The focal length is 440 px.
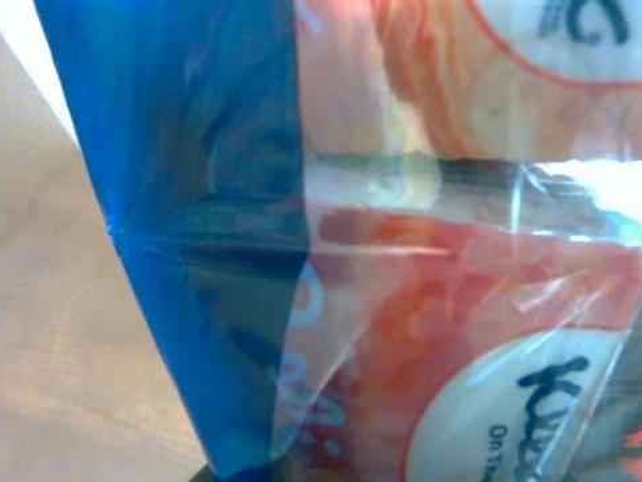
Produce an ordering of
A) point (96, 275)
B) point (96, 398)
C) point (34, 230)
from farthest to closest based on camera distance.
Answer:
point (34, 230) → point (96, 275) → point (96, 398)

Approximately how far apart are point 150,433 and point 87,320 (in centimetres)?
16.2

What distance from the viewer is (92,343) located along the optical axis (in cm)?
51.3

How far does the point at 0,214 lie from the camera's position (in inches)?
23.69

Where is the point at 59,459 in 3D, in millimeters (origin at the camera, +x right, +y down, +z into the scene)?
(-259, 218, 447)

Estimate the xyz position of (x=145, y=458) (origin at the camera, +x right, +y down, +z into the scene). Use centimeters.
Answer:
(-17.4, 21.6, 44.2)

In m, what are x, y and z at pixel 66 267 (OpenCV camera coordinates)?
(-0.323, 0.033, 0.572)

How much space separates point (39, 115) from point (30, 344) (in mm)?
313

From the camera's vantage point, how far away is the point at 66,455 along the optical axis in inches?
17.63

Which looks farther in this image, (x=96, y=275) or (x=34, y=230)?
(x=34, y=230)

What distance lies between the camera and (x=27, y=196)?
63.1cm

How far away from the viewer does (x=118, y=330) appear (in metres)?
0.521

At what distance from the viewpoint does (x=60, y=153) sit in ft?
2.192

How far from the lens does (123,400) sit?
47.4cm

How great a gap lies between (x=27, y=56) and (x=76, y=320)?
336mm

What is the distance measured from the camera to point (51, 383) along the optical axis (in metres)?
0.489

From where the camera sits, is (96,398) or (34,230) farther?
(34,230)

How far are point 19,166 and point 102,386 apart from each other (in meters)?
0.334

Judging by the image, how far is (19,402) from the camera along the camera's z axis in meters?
0.481

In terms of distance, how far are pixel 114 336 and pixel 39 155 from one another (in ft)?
0.997

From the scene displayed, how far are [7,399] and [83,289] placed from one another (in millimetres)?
136

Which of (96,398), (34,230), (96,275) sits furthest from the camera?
(34,230)

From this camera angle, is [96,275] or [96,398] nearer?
[96,398]
